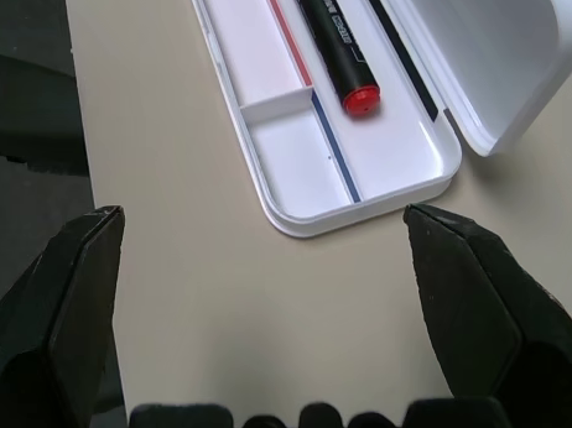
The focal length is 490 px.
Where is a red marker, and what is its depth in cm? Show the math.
Pixel: (352, 77)
Opposite edges: (307, 23), (340, 8)
Apparent size = sqrt((340 - 307)^2 + (23 - 8)^2) = 36 px
Physical size: about 1.7 cm
Distance from the camera = focal length * physical size / apparent size = 490 * 1.7 / 36 = 23.1 cm
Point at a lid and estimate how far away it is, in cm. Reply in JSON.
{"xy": [487, 6], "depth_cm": 16.0}
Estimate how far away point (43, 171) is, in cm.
50.0
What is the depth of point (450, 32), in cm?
19.6
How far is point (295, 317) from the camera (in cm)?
20.0
